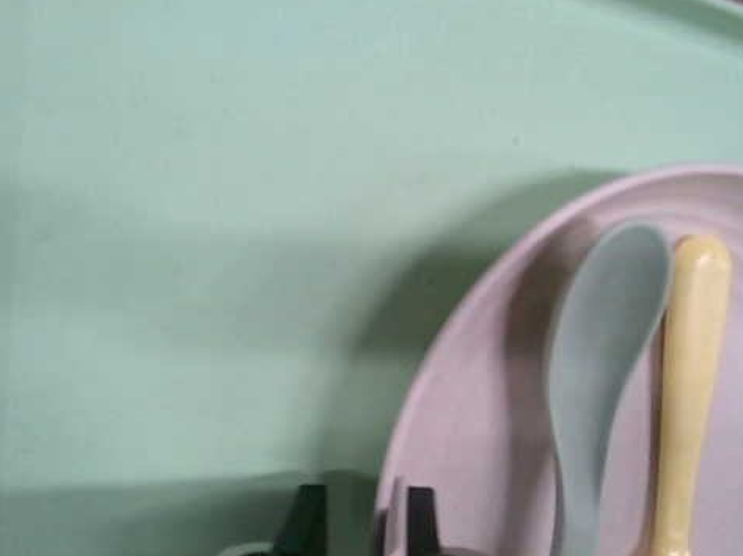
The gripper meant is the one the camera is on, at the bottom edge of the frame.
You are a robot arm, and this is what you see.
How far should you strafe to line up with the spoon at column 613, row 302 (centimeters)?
right: 6.9 cm
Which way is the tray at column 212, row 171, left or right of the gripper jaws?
left
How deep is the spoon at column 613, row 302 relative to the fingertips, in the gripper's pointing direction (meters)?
0.011 m
